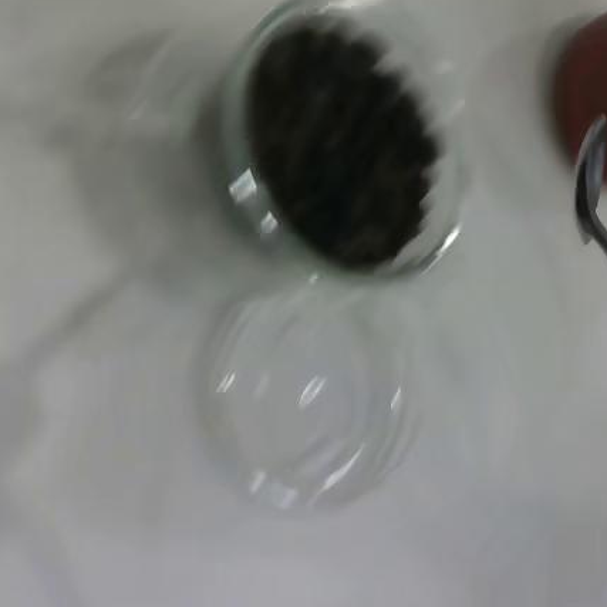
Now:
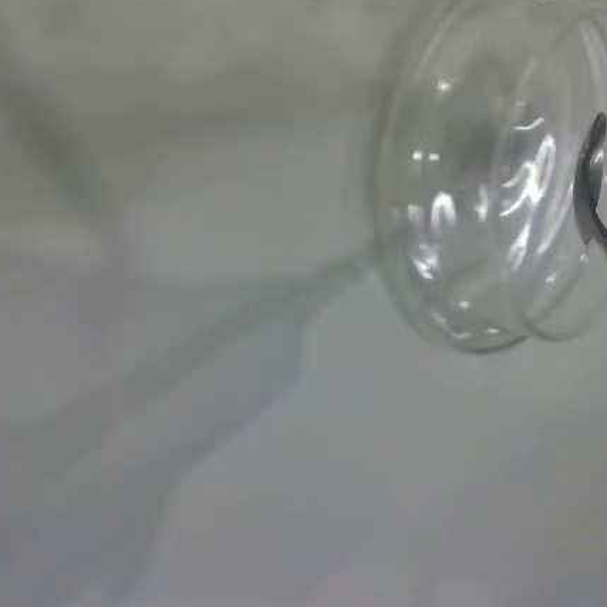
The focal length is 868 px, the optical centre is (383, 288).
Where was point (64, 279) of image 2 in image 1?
[3, 518]
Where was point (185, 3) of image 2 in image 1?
[55, 363]
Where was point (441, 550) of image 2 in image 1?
out of view
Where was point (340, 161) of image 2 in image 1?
[177, 416]
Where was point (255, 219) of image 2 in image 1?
[121, 463]
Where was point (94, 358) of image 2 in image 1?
[27, 558]
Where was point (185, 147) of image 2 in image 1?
[66, 434]
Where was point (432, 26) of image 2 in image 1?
[229, 325]
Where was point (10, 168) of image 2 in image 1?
out of view
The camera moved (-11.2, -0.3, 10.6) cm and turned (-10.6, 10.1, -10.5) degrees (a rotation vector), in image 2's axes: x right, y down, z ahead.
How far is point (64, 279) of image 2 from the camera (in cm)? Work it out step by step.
Same point in image 1: (3, 518)
Lens distortion: small
Corrected for the turn = (3, 518) rotated by (10.6, -10.1, 10.5) degrees = (-208, 275)
Shift in x = -208 − 64 = -272 px
Pixels from centre = -208 − 383 = -591 px
Depth = (focal length × move right − pixels from centre × move ahead) / shift = (868 × (-11.2) − (-591) × 10.6) / (-272) = (-9721.6 − (-6264.6)) / (-272) = -3457 / (-272) = 12.7 cm
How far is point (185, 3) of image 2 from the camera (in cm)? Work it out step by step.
Same point in image 1: (55, 363)
Lens distortion: small
Corrected for the turn = (55, 363) rotated by (10.6, -10.1, 10.5) degrees = (-131, 120)
Shift in x = -131 − 185 = -316 px
Pixels from centre = -131 − 383 = -514 px
Depth = (focal length × move right − pixels from centre × move ahead) / shift = (868 × (-11.2) − (-514) × 10.6) / (-316) = (-9721.6 − (-5448.4)) / (-316) = -4273.2 / (-316) = 13.5 cm
